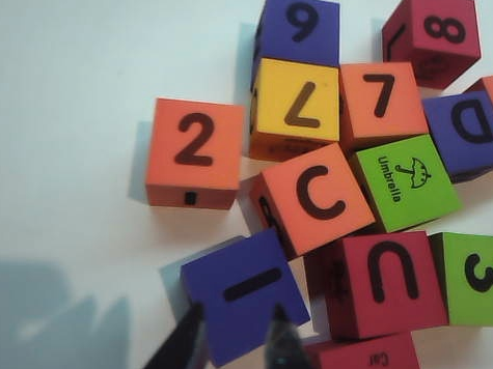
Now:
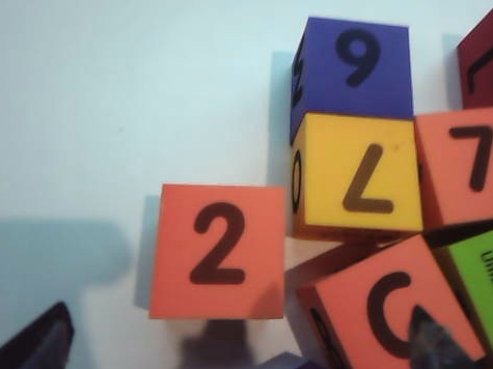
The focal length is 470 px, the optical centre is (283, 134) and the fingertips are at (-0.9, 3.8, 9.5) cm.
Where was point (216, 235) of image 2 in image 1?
[193, 134]
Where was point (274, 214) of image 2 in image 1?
[235, 123]
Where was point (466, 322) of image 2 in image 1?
[364, 200]
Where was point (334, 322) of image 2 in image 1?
[274, 195]
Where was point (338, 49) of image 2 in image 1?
[288, 15]
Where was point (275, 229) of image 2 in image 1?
[236, 134]
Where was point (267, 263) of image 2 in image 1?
[228, 155]
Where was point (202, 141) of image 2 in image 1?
[184, 84]
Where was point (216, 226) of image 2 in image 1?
[194, 128]
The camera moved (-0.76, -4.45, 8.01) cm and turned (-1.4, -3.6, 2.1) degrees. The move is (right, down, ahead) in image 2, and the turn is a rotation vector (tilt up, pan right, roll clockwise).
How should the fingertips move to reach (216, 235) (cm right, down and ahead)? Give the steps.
Same point in image 1: (193, 134)
Lens distortion: small
Without the rotation = (193, 134) rotated by (1.4, 3.6, -2.1) degrees = (223, 125)
Shift in y = 125 - 235 = -110 px
Pixels from centre = 125 - 134 = -9 px
Depth = (focal length * move down - pixels from centre * move ahead) / shift = (470 * (-4.45) - (-9) * 8.01) / (-110) = (-2091.5 - (-72.09)) / (-110) = -2019.41 / (-110) = 18.4 cm
Right of the camera = (x - centre x) * depth / focal length = (216 - 283) * 18.4 / 470 = -2.6 cm
Down from the camera = (y - centre y) * depth / focal length = (235 - 134) * 18.4 / 470 = 4.0 cm
Offset = (right, down, depth) - fingertips = (-2.6, 4.0, 18.4) - (-0.9, 3.8, 9.5) = (-1.7, 0.2, 8.9) cm
If I closed now, would that point be between the fingertips? no
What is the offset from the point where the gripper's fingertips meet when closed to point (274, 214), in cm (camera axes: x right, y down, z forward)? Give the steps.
Same point in image 1: (235, 123)
Lens distortion: small
Without the rotation = (235, 123) rotated by (1.4, 3.6, -2.1) degrees = (264, 113)
Shift in y = 113 - 214 = -101 px
Pixels from centre = 113 - 134 = -21 px
Depth = (focal length * move down - pixels from centre * move ahead) / shift = (470 * (-4.45) - (-21) * 8.01) / (-101) = (-2091.5 - (-168.21)) / (-101) = -1923.29 / (-101) = 19.0 cm
Right of the camera = (x - centre x) * depth / focal length = (274 - 283) * 19.0 / 470 = -0.4 cm
Down from the camera = (y - centre y) * depth / focal length = (214 - 134) * 19.0 / 470 = 3.2 cm
Offset = (right, down, depth) - fingertips = (-0.4, 3.2, 19.0) - (-0.9, 3.8, 9.5) = (0.5, -0.6, 9.5) cm
If I closed now, would that point be between the fingertips? no
